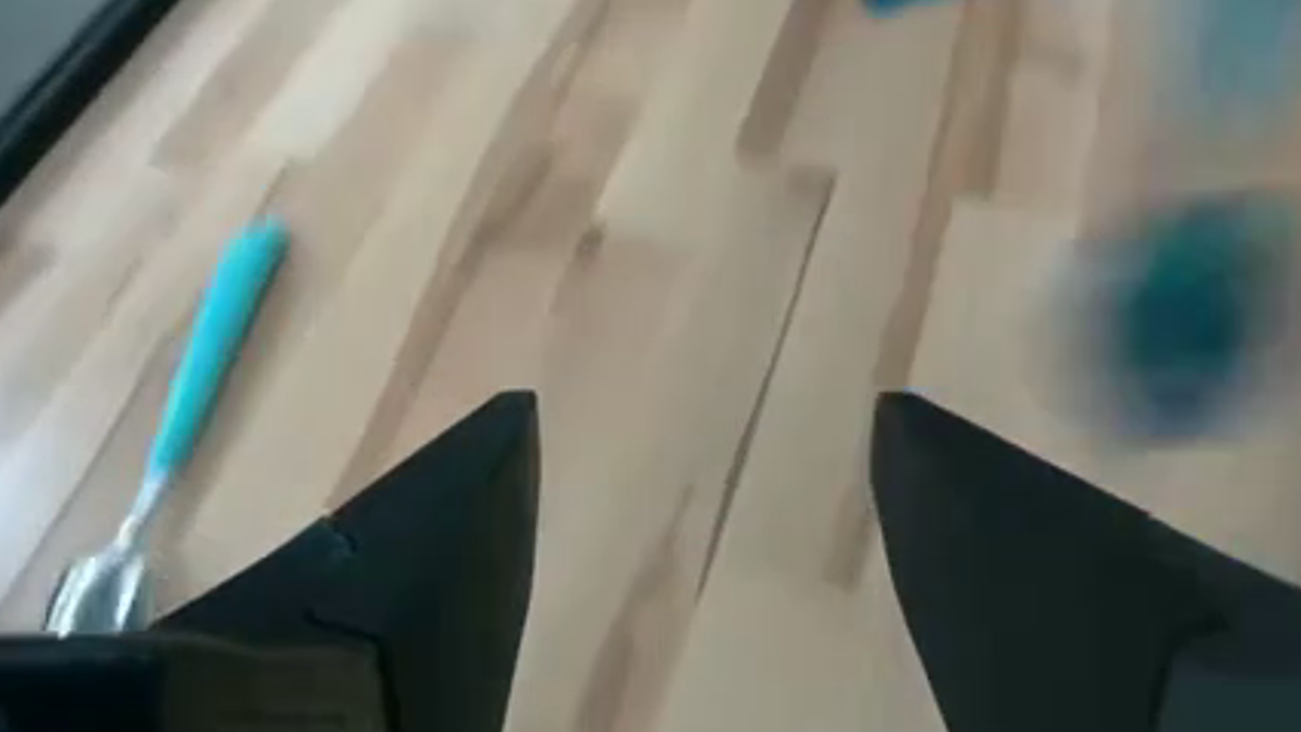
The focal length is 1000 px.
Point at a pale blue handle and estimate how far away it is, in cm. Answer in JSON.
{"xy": [252, 252], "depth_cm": 39.3}
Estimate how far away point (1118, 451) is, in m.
0.301
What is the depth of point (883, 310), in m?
0.344
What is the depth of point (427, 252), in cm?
39.4
